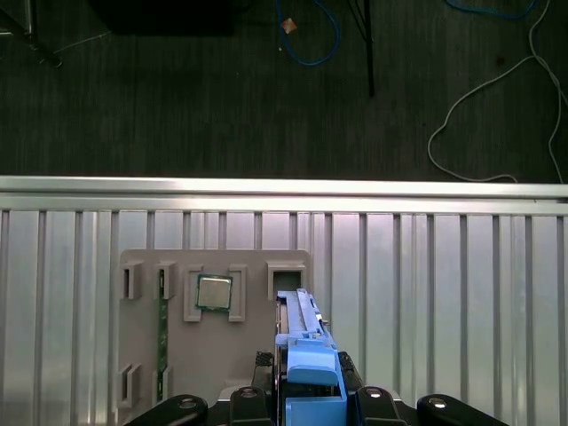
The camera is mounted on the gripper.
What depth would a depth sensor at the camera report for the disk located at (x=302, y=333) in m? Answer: ~0.158 metres
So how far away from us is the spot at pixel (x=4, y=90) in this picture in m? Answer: ~1.197 metres
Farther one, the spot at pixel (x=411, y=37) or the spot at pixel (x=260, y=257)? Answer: the spot at pixel (x=411, y=37)
